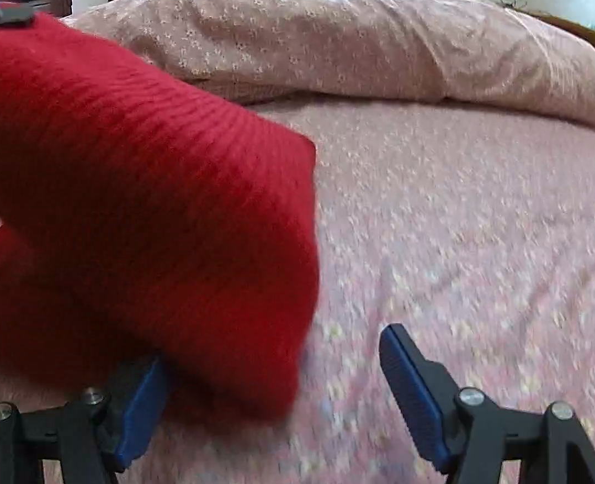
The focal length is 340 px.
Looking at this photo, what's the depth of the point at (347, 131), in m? about 0.342 meters
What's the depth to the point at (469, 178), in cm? about 27.0 centimeters
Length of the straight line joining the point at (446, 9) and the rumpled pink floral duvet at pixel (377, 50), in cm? about 20.5 centimeters
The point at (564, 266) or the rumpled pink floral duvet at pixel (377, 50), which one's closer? the point at (564, 266)
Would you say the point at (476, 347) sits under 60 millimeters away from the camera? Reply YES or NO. NO
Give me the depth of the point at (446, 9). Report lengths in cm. about 42.1 centimeters
